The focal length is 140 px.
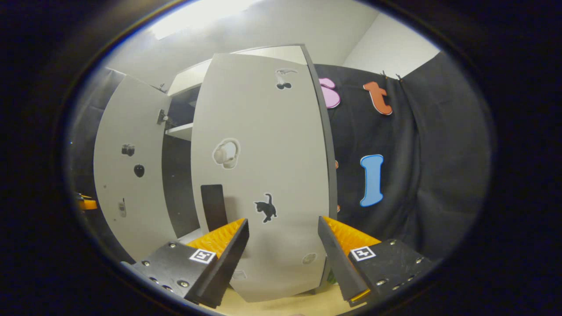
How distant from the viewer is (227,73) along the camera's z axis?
21.4 cm

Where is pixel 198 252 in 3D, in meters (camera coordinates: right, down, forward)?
(-0.055, 0.069, 0.063)

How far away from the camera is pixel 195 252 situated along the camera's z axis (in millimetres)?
62

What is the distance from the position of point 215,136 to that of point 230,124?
0.034 metres

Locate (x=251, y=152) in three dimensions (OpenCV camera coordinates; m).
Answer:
(-0.051, -0.018, 0.237)

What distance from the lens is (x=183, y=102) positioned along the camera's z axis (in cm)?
41.4

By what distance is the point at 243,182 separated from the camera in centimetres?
22.9

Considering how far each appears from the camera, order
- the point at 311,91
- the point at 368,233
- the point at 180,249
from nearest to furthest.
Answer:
the point at 180,249 → the point at 311,91 → the point at 368,233

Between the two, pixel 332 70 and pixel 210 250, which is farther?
pixel 332 70

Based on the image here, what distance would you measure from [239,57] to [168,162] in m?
0.416

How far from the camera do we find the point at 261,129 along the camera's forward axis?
24.5cm

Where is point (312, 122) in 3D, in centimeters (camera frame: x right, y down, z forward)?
(6.6, -9.4, 28.9)

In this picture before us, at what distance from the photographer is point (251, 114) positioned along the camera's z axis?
0.236 m

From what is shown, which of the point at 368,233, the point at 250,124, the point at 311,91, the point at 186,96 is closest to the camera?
the point at 250,124

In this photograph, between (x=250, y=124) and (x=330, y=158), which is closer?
(x=250, y=124)

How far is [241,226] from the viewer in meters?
0.127

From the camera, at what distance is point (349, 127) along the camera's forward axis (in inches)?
25.88

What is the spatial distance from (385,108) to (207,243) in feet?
3.332

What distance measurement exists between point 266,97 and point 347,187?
62.3 centimetres

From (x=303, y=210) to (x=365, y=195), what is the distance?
0.572 meters

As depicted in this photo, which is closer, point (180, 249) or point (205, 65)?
point (180, 249)

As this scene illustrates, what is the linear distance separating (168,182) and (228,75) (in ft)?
1.330

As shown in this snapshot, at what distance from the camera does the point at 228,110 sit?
0.218 metres
